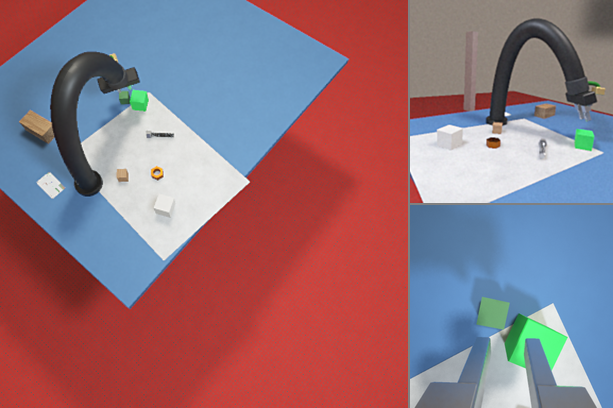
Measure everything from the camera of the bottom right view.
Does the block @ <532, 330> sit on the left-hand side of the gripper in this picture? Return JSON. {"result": false}
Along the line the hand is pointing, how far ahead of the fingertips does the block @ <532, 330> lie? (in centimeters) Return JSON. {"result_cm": 3.3}
